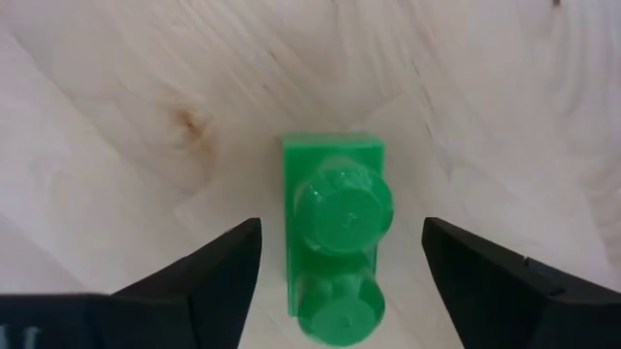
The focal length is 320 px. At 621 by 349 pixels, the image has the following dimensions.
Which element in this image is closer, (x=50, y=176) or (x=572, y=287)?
(x=572, y=287)

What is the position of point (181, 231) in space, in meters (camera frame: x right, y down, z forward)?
(-0.050, 0.021, 0.119)

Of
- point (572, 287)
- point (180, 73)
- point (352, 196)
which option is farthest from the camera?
point (180, 73)

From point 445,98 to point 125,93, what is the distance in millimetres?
110

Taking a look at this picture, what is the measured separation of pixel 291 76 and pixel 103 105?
0.207 feet

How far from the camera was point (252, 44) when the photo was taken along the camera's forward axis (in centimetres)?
10.2

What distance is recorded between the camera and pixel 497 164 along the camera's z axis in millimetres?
122

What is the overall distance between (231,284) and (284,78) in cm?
6.7

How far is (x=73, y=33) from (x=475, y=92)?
0.14 meters

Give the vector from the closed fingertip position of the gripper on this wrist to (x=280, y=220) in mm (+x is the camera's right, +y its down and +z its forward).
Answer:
(-23, -1, 12)

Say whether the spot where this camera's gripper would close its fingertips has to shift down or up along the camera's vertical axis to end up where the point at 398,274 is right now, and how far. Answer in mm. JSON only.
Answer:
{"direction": "down", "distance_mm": 24}

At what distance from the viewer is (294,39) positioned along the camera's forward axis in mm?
102

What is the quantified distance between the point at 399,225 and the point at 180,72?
3.86 inches

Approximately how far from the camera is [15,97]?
3.94 inches

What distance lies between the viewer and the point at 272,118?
109mm

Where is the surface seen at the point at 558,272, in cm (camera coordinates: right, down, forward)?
(5.2, 2.1, 6.6)

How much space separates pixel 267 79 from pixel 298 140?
2.4 centimetres

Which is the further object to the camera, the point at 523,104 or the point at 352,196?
the point at 523,104

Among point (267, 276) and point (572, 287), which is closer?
point (572, 287)

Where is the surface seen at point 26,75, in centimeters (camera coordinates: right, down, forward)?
(-9.0, -3.2, 9.8)

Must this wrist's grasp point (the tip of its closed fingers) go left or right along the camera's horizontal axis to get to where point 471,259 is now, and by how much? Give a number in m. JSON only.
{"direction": "right", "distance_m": 0.029}

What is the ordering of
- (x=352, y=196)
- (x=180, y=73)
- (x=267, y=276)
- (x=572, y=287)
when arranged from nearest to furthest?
(x=572, y=287) → (x=352, y=196) → (x=180, y=73) → (x=267, y=276)

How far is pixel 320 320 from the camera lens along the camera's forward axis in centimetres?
9.0

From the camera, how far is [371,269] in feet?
0.32

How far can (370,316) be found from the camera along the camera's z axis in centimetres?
9.2

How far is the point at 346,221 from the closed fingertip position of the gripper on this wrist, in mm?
27

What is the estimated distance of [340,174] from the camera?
0.08 meters
